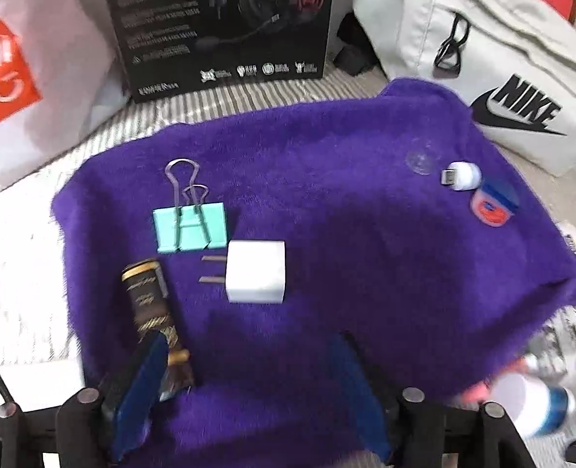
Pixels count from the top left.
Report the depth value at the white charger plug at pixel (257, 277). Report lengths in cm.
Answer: around 14.2 centimetres
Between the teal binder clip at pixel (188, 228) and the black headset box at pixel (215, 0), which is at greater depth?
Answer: the black headset box
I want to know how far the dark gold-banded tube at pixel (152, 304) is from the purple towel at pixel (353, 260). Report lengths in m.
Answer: around 0.118 metres
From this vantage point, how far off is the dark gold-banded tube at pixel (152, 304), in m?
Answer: around 0.144 metres
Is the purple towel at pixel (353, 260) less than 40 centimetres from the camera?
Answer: yes
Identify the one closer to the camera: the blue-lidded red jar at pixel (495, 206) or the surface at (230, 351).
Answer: the surface at (230, 351)
